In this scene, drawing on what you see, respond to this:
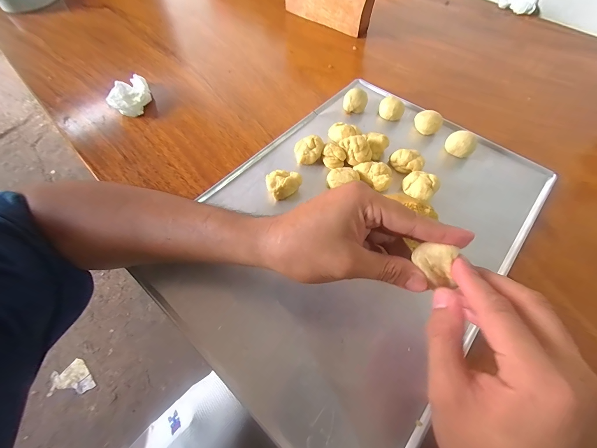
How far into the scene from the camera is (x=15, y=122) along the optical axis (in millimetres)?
1782

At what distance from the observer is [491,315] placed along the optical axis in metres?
0.163

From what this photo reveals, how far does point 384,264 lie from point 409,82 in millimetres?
426

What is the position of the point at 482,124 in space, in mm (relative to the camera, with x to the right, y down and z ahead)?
(290, -157, 428)

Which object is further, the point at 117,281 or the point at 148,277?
the point at 117,281

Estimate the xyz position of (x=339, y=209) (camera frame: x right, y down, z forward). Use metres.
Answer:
(0.029, -0.010, 0.193)

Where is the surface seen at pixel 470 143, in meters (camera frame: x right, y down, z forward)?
(0.230, -0.108, 0.363)

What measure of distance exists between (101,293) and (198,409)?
2.981ft

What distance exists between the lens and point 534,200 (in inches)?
13.60

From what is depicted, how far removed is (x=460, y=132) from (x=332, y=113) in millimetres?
186

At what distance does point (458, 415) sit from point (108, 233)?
292mm

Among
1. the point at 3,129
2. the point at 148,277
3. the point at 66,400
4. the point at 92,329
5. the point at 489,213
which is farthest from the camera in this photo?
the point at 3,129

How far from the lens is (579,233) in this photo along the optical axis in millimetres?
321

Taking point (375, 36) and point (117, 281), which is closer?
point (375, 36)

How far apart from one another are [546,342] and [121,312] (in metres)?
1.228

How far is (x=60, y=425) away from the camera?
0.856 meters

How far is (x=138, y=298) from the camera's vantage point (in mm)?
1066

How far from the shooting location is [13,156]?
1.591 meters

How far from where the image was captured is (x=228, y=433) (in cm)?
39.6

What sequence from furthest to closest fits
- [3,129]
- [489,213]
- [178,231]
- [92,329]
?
1. [3,129]
2. [92,329]
3. [489,213]
4. [178,231]

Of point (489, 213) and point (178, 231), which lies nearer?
point (178, 231)

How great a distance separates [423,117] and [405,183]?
12.5 cm

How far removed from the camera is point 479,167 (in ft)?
1.235
